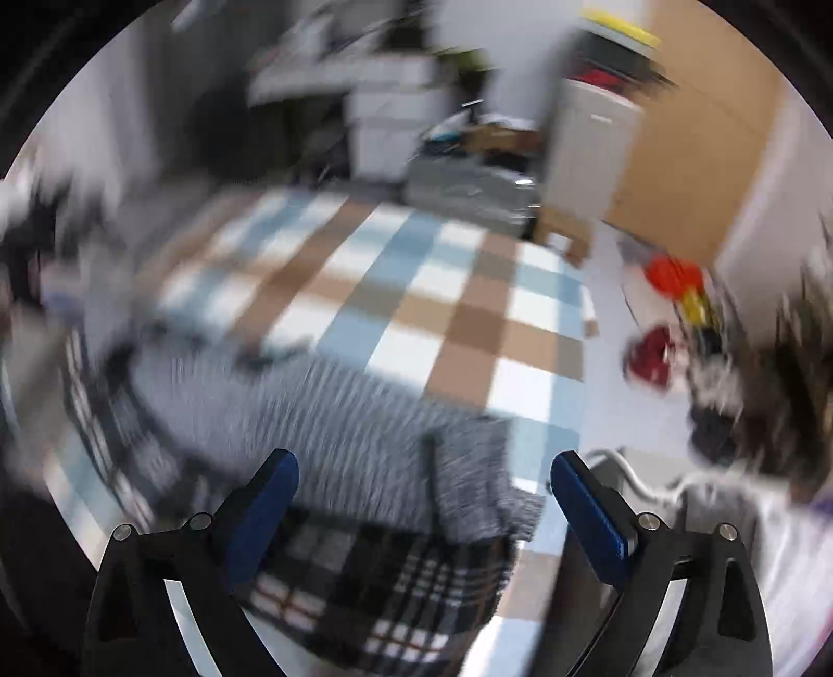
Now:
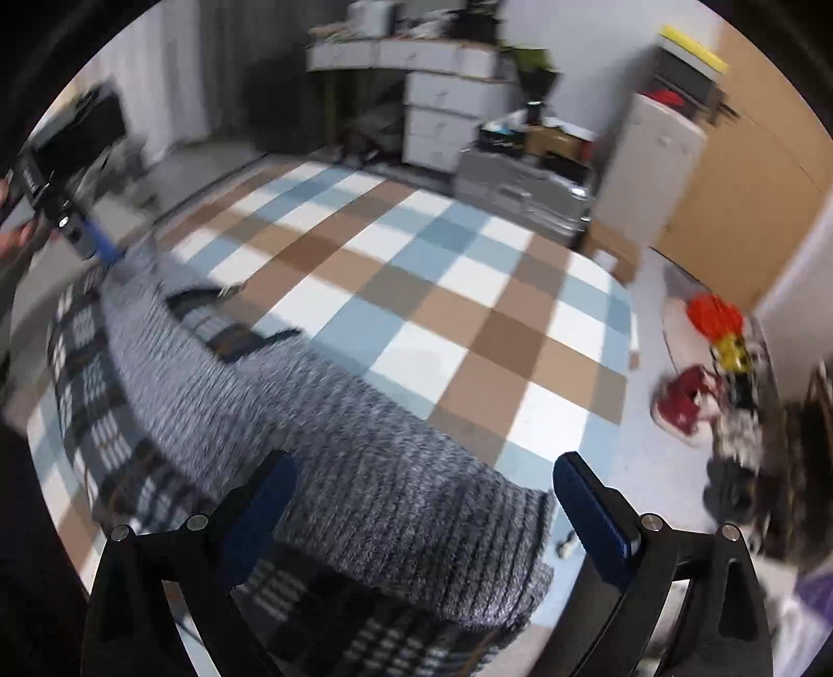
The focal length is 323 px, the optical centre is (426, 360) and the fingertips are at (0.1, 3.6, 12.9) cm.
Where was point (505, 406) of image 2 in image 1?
[481, 379]
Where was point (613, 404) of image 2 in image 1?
[574, 365]
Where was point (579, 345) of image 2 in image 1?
[537, 321]
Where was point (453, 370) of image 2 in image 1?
[435, 355]
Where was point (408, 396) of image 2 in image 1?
[403, 379]
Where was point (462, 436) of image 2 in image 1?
[450, 407]
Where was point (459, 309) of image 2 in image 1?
[431, 305]
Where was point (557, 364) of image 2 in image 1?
[520, 340]
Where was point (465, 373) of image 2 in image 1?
[445, 356]
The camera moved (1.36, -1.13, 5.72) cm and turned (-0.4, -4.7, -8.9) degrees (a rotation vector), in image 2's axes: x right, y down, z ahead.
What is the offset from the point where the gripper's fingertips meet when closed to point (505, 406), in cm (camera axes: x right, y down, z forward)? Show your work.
In image 1: (481, 379)
Lens distortion: too large to triangulate
Estimated depth ≈ 26.2 cm
Right of the camera ≈ 6.5 cm
Down from the camera ≈ 3.9 cm
Offset = (right, down, depth) − fingertips = (6.5, 3.9, 26.2) − (0.1, 3.6, 12.9) = (6.4, 0.3, 13.3) cm
Would the fingertips close on that exact spot? no
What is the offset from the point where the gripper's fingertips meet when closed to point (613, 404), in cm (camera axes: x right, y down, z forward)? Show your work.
In image 1: (574, 365)
Lens distortion: too large to triangulate
Estimated depth ≈ 27.3 cm
Right of the camera ≈ 18.1 cm
Down from the camera ≈ 4.3 cm
Offset = (right, down, depth) − fingertips = (18.1, 4.3, 27.3) − (0.1, 3.6, 12.9) = (18.0, 0.7, 14.4) cm
Would the fingertips close on that exact spot? no
